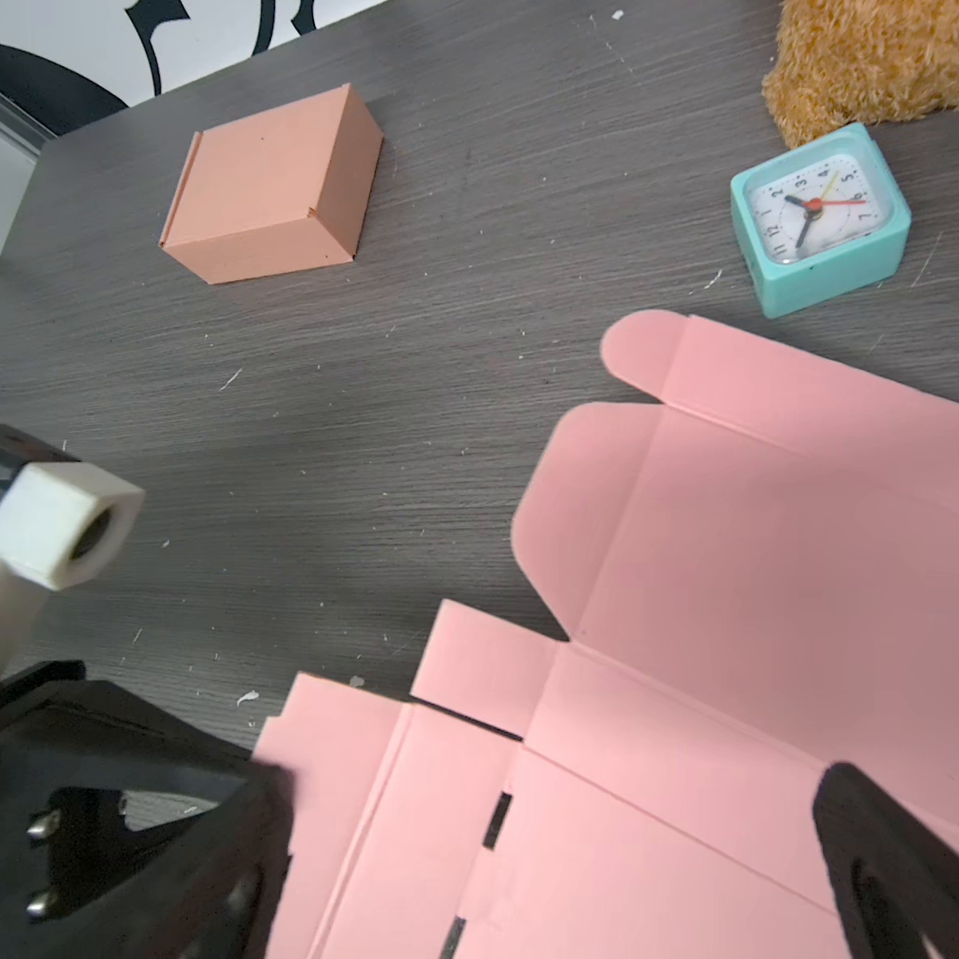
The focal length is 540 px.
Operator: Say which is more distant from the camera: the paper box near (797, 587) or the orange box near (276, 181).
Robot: The orange box is the farther one.
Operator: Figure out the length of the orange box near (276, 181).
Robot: Roughly 160 millimetres at its longest.
